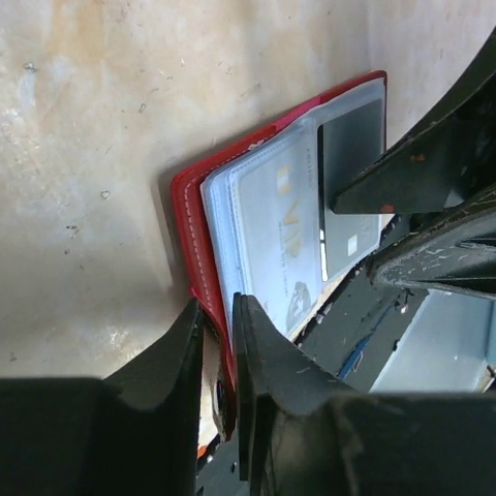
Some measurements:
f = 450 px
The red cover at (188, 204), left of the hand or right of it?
left
